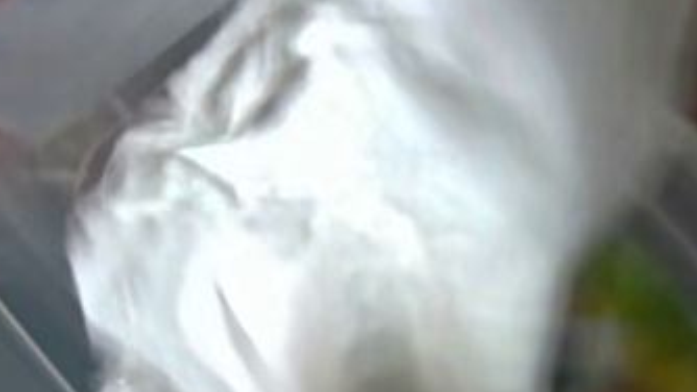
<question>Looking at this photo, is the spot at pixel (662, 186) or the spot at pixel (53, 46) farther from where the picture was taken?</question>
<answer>the spot at pixel (53, 46)</answer>
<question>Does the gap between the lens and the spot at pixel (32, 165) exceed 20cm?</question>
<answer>yes</answer>
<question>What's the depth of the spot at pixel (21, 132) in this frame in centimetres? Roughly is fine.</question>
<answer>25cm</answer>
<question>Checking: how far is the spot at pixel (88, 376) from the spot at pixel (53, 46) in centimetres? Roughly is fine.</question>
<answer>11cm</answer>
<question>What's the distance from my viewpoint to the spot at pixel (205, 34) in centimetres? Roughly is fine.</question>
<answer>24cm</answer>
